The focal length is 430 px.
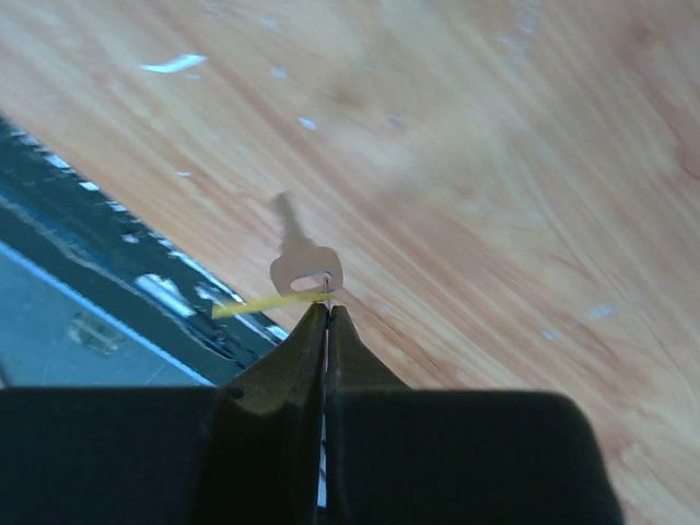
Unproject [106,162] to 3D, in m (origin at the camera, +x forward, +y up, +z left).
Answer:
(0.256, 0.059, 0.145)

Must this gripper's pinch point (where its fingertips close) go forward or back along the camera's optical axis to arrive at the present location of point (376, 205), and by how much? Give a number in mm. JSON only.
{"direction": "forward", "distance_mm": 81}

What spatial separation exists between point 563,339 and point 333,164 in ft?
0.577

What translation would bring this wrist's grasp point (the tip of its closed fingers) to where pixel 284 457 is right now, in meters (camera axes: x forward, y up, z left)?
(-0.097, -0.005, 0.001)

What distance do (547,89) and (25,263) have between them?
385 mm

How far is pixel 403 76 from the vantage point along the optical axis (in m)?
0.185

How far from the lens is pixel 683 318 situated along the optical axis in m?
0.230

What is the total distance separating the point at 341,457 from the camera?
0.100ft

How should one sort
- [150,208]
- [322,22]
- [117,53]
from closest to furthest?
1. [322,22]
2. [117,53]
3. [150,208]

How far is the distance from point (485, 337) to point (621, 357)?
0.266 ft

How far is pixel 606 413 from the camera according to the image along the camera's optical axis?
293 mm

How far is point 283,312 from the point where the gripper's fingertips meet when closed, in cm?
16.1

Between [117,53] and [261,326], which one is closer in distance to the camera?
[117,53]

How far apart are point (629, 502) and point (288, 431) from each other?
438 millimetres

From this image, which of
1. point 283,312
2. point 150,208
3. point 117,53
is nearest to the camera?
point 117,53

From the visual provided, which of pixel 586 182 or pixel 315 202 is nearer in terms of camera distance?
pixel 586 182

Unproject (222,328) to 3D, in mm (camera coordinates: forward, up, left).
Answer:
(336, -55, 98)

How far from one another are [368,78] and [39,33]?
0.169 meters

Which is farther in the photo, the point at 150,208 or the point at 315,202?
the point at 150,208

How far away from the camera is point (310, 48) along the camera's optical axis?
18.7cm

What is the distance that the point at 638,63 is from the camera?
16.2 cm

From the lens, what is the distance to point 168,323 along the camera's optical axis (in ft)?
1.139

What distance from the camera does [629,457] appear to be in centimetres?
31.9

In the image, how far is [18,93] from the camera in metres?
0.239

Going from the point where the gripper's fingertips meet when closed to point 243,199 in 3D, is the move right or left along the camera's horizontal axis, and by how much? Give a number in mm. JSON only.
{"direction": "left", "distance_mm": 54}

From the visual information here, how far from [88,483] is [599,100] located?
0.674ft

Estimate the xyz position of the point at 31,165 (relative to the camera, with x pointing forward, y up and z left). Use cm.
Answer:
(27.2, 6.1, 20.4)
